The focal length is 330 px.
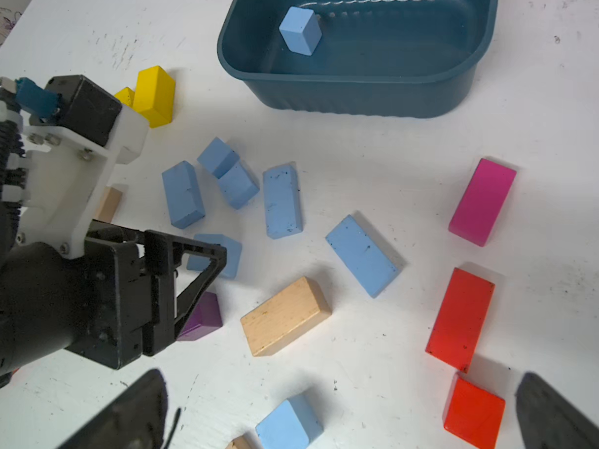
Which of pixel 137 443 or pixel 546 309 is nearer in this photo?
pixel 137 443

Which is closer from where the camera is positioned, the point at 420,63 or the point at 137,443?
the point at 137,443

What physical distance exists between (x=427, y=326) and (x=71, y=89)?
0.847 ft

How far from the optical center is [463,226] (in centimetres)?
24.0

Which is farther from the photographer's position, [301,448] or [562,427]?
[301,448]

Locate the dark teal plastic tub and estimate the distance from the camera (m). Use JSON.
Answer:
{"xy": [359, 99], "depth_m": 0.280}

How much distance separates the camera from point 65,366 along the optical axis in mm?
352

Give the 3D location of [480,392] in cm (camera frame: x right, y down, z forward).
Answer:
(11.0, 9.4, 19.3)

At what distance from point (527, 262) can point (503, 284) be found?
0.024 meters

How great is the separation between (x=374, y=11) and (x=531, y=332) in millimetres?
327

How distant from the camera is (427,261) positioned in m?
0.256

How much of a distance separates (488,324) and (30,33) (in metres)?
0.753

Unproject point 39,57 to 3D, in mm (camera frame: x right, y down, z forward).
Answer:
(-389, -238, 547)

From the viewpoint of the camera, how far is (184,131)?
39.4 cm

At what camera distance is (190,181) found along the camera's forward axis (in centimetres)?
34.8

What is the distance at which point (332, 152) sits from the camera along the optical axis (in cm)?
31.6

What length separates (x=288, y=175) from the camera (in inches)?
12.17

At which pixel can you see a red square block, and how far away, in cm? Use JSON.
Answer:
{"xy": [474, 412], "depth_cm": 7.5}

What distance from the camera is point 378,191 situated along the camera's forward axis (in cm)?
28.8
